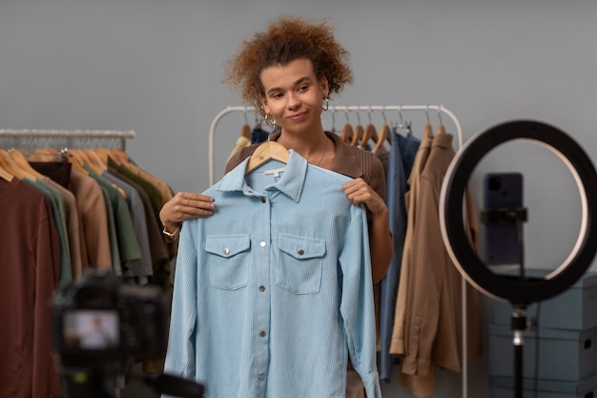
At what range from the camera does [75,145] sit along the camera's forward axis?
14.0 feet

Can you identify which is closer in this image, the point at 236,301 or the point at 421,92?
the point at 236,301

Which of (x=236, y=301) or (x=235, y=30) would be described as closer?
(x=236, y=301)

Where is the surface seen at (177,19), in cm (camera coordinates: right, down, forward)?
(-63, -94, 457)

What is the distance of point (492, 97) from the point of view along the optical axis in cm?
421

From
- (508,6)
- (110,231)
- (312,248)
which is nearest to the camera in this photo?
(312,248)

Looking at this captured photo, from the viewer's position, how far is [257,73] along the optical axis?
2.10m

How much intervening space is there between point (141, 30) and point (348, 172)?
277 centimetres

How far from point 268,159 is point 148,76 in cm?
265

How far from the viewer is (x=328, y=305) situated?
1.98 meters

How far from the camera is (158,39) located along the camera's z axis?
459cm

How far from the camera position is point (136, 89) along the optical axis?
181 inches

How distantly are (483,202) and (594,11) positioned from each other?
3022 mm

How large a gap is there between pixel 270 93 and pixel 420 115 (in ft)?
7.81

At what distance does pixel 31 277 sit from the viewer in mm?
3145

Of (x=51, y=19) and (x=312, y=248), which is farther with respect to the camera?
(x=51, y=19)

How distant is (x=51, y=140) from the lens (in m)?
4.48

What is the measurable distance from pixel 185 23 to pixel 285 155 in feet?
8.78

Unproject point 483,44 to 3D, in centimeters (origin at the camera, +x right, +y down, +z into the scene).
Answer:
(90, -75, 422)

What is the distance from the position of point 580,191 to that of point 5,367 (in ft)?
7.77

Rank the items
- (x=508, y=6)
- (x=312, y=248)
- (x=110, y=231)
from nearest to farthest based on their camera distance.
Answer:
(x=312, y=248), (x=110, y=231), (x=508, y=6)

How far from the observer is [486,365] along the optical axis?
4250 mm

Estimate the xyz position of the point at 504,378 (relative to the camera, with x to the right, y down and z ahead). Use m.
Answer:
(0.90, 0.79, 3.80)
